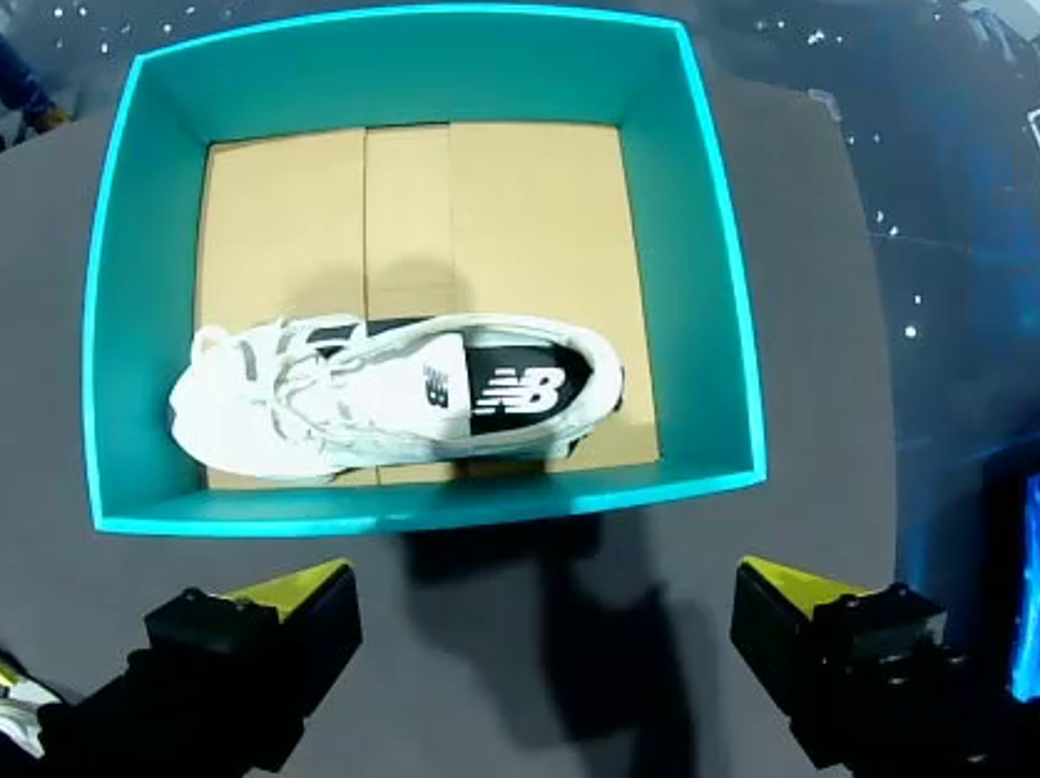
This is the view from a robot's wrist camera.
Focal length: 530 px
1. Edge to edge, how wide is the white sneaker at [312, 398]? (in centimetres) Format: JSON
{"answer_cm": 7}
2. What depth does the camera see the teal shoebox at [444, 63] at? (in centimetres) Format: JSON
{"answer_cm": 31}
3. For this image, determine the depth of the white sneaker at [312, 398]. (in centimetres) Format: JSON
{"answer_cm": 27}
